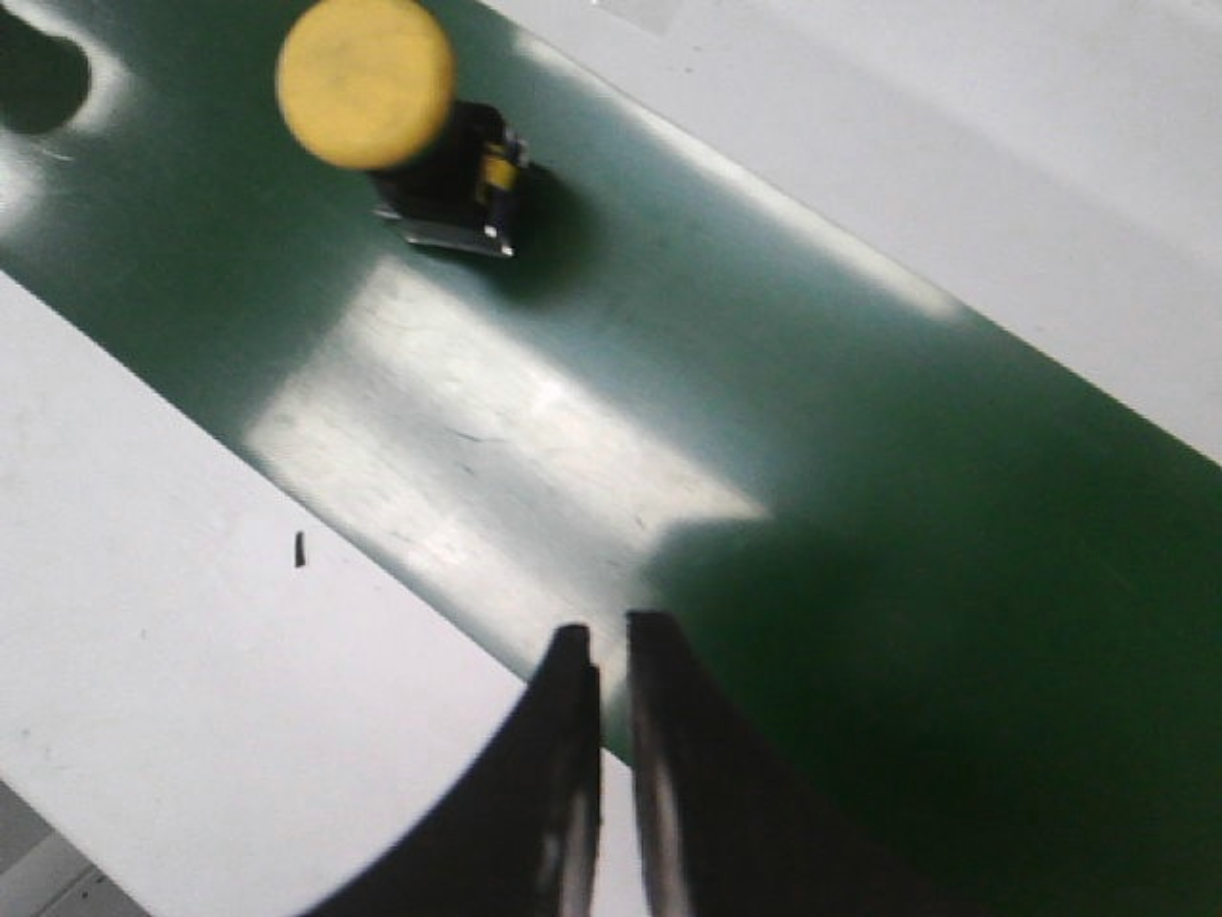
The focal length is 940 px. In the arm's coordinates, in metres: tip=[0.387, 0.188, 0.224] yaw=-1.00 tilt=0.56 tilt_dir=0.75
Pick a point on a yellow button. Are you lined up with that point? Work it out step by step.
Yellow button: pixel (367, 65)
Where the gripper would land: (682, 654)
Error right in the picture ≈ -0.045 m
Error up in the picture ≈ 0.104 m
Picture right, in the arm's axes = (cos(yaw), sin(yaw)) = (cos(-1.00), sin(-1.00)) = (0.540, -0.841)
Picture up, in the arm's axes = (-sin(yaw), cos(yaw)) = (0.841, 0.540)
Move = error right × picture right + error up × picture up = -0.045 × (0.540, -0.841) + 0.104 × (0.841, 0.540) = (0.063, 0.094) m
New position = tip + move = (0.387, 0.188) + (0.063, 0.094) = (0.450, 0.282) m
Length of the move = √(0.063² + 0.094²) = 0.113 m
Lined up (within 0.02 m)? 0.113 ≥ 0.02, so no
